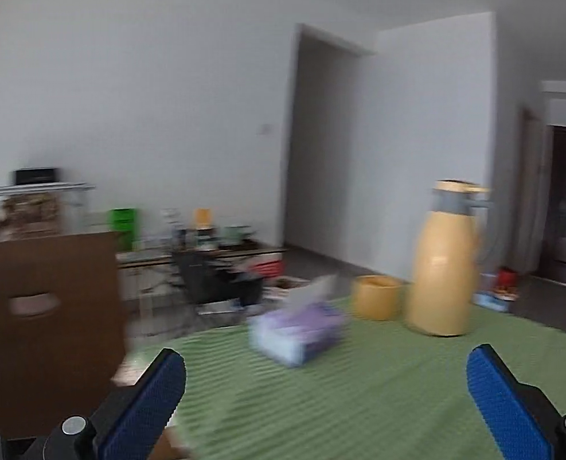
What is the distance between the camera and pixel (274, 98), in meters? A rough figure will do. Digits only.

2.9

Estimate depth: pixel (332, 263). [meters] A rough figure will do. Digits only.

4.0

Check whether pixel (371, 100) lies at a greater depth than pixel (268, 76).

Yes.

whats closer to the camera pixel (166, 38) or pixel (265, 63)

pixel (166, 38)

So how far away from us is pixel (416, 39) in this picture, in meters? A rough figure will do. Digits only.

3.0

